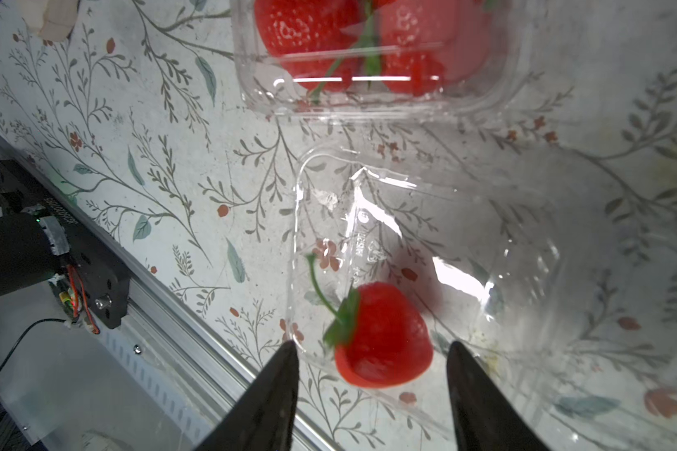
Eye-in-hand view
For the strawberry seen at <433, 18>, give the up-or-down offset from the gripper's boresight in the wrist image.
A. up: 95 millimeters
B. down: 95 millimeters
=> A
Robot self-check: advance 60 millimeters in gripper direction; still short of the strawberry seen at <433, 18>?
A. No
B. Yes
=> A
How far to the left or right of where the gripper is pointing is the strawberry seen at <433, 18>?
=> right: 15 millimeters
